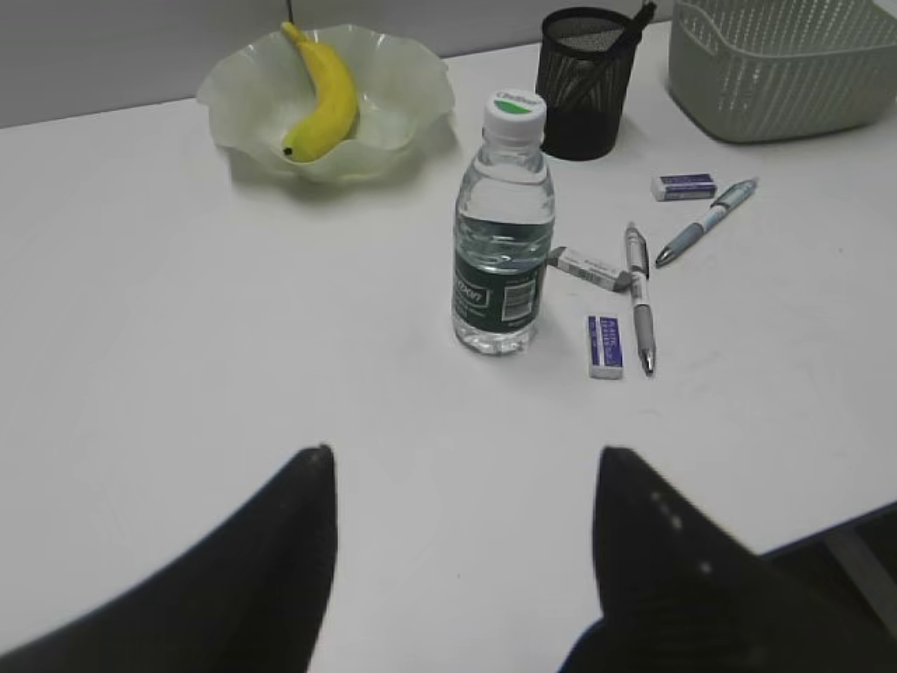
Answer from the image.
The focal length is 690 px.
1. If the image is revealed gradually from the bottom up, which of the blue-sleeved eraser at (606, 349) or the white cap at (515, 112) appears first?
the blue-sleeved eraser
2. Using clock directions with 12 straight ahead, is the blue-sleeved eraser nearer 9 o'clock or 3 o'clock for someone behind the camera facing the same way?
3 o'clock
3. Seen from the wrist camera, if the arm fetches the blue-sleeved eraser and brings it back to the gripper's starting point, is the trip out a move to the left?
no
